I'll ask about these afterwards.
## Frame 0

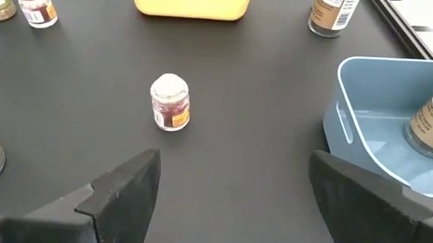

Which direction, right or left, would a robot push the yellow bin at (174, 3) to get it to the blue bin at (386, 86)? right
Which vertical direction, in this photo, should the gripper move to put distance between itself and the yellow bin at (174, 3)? down
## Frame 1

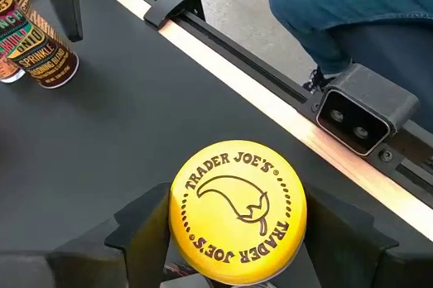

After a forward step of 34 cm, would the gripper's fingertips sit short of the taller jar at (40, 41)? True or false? False
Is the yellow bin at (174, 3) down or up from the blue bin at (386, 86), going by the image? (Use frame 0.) up
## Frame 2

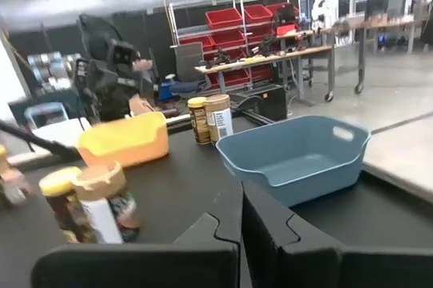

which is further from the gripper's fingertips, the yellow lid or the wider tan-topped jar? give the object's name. yellow lid
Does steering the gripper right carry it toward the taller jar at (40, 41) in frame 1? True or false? False
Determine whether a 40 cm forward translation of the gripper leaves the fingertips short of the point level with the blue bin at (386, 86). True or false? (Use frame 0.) False
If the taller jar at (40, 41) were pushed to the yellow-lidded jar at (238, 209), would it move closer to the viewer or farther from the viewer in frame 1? closer
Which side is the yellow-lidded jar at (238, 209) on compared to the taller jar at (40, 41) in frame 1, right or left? right
